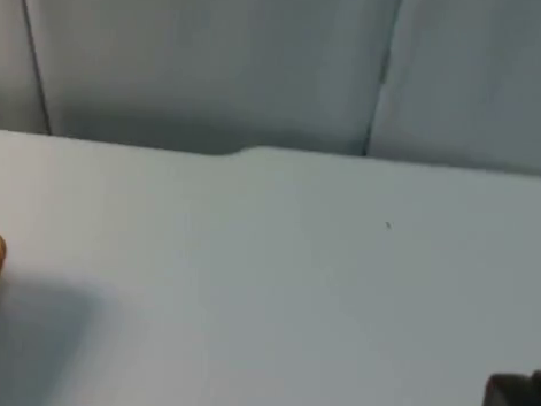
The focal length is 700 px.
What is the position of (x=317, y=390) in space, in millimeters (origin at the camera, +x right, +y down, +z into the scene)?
(40, 159, 590)

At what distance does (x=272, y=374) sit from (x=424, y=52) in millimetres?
383

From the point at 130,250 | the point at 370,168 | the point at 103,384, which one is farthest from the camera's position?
the point at 370,168

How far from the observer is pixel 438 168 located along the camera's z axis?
0.84m

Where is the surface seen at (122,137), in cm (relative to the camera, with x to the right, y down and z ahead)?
(-19.1, -8.4, 90.5)

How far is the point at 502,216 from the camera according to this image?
781 millimetres

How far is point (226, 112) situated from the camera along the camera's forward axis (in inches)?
33.51

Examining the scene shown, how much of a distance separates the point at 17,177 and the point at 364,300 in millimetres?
404

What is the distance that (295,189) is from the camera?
79.6 centimetres

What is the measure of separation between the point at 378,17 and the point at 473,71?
0.401 feet

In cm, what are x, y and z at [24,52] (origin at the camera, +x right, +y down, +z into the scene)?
(-29.0, -17.7, 83.9)

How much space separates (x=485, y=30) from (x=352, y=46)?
136 mm

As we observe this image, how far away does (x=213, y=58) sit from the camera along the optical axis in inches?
31.50

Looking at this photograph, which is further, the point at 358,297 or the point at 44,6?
the point at 44,6

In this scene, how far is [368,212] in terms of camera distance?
77.2 cm

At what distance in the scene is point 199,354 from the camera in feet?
2.00

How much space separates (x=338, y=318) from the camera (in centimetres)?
65.3

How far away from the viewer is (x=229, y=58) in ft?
2.61

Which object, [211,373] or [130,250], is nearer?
[211,373]

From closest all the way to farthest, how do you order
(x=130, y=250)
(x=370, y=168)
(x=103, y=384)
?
(x=103, y=384)
(x=130, y=250)
(x=370, y=168)

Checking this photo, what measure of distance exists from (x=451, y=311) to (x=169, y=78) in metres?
0.42

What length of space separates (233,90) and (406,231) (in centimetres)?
26.0

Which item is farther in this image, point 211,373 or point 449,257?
point 449,257
